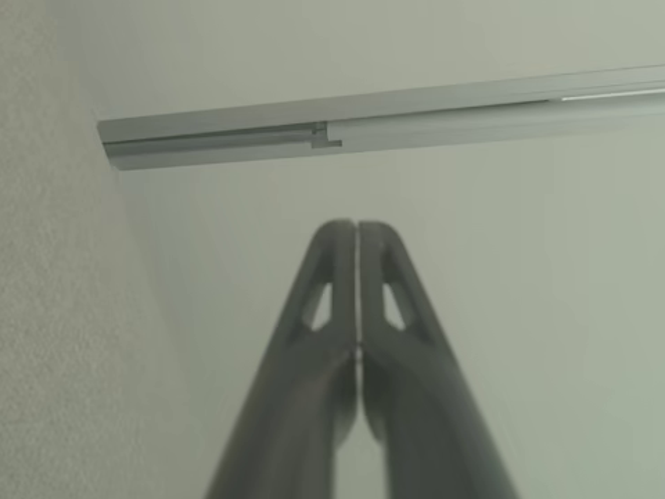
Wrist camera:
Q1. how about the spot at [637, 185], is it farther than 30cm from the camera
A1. yes

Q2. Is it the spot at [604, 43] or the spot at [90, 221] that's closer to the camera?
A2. the spot at [90, 221]

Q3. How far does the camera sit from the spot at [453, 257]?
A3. approx. 75.9cm

